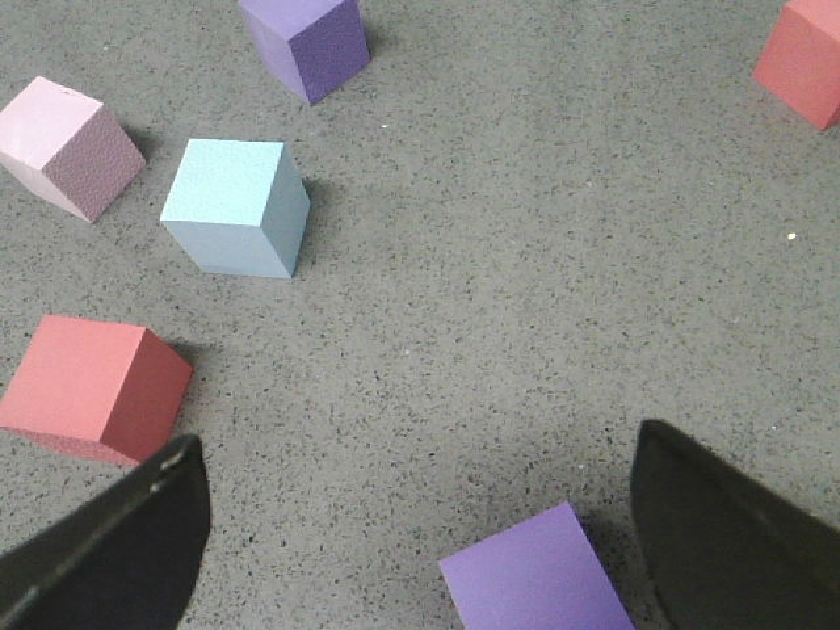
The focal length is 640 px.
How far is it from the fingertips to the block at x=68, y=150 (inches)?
~15.1 inches
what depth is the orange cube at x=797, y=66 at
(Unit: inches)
~16.2 inches
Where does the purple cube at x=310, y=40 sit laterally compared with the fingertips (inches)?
left: 3.0 inches
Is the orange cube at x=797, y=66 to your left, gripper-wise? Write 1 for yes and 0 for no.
0
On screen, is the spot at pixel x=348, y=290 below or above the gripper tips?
above
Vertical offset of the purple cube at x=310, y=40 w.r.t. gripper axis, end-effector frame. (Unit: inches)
up: 3.2 inches
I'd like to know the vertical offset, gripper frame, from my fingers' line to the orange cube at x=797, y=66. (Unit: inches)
up: 2.5 inches
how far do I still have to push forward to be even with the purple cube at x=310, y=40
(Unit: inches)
~14.7 inches
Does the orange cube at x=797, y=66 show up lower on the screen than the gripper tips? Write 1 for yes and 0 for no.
0
